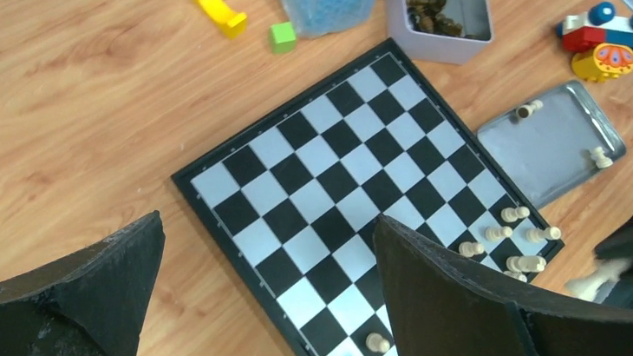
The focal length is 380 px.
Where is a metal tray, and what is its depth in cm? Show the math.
Pixel: (539, 145)
Edge pixels: (533, 114), (579, 184)
Size in the image = √((579 − 533)² + (184 − 114)²) = 84 px
True size ≈ 10.5 cm
Depth = focal length × true size ÷ size in the image = 380 × 10.5 ÷ 84 = 47.5 cm
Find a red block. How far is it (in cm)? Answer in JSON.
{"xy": [585, 38], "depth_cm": 49.0}
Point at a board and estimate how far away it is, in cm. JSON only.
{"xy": [363, 151], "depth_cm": 41.5}
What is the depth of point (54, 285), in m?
0.077
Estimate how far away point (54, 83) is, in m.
0.404
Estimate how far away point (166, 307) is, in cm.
36.3
